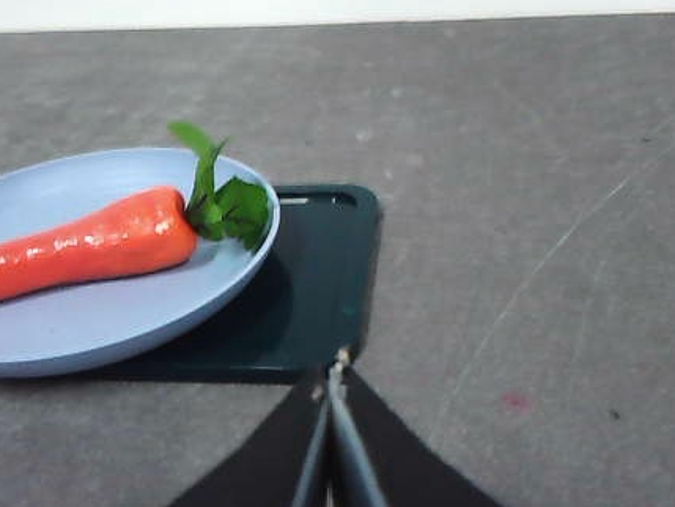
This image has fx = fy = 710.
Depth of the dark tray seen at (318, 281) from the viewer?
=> 0.354 m
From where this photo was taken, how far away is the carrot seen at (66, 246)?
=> 0.337 m
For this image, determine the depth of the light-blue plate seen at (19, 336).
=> 0.324 m
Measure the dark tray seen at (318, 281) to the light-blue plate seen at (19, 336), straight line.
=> 0.141 m
